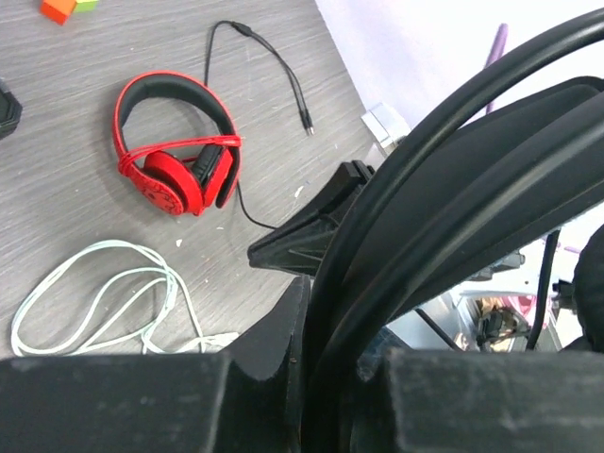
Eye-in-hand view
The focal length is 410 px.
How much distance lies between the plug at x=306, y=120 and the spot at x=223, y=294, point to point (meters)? 0.349 m.
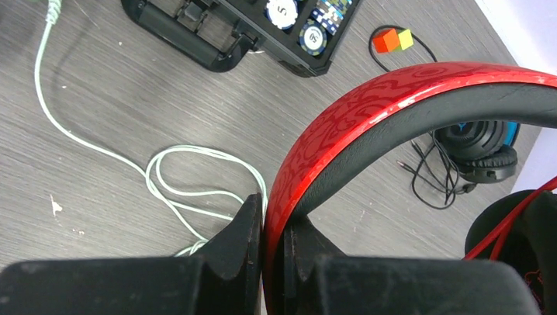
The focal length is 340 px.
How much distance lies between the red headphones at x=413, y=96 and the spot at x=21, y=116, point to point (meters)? 0.379 m.
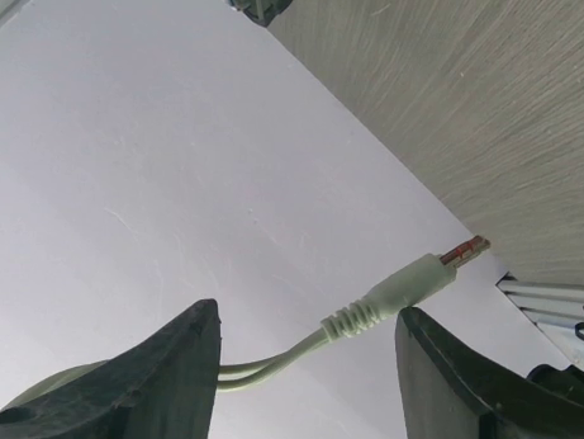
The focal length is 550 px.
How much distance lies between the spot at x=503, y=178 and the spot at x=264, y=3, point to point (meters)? 0.243 m.
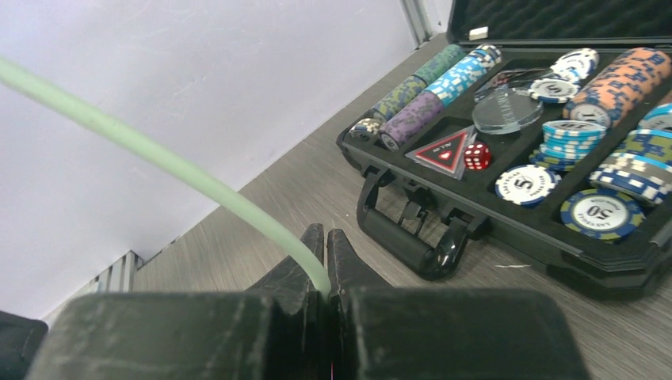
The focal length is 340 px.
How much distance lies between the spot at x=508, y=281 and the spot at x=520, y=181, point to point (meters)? 0.077 m.
